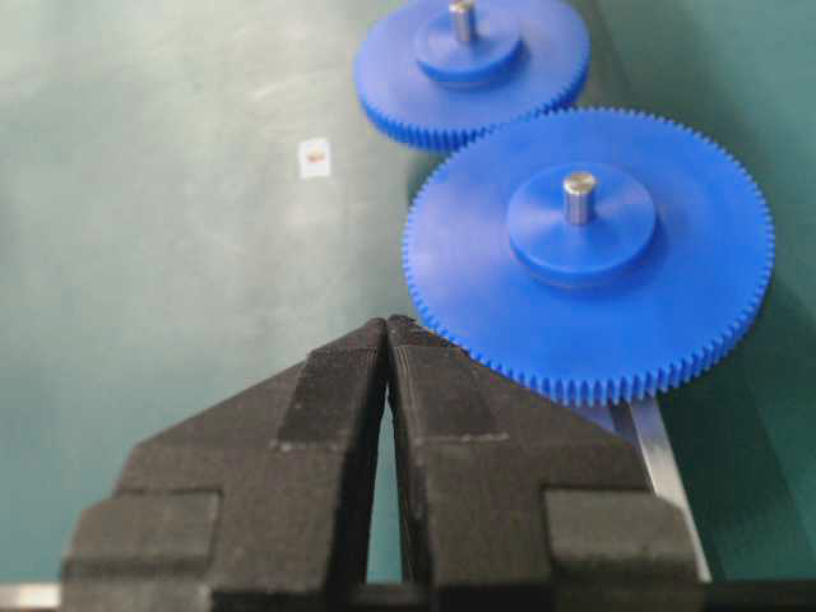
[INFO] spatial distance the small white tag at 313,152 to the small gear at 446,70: 10.6cm.
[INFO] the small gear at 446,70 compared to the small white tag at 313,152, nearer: The small gear.
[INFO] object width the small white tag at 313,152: 1.8cm.
